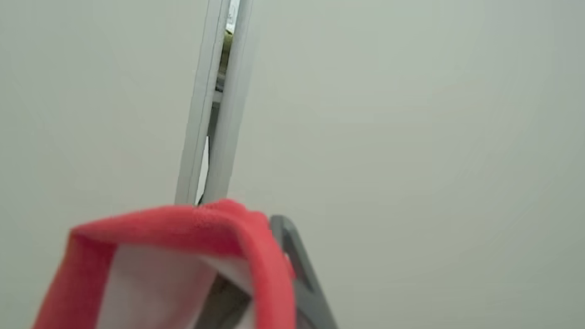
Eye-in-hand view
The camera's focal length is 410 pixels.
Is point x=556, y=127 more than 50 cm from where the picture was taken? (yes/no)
Yes.

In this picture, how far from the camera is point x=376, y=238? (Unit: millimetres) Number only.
753

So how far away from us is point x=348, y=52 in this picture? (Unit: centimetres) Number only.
69.0

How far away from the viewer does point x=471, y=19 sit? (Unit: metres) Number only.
0.784

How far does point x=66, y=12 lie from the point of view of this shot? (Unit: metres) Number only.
0.519

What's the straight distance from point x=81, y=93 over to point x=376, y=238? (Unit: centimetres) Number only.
53.7

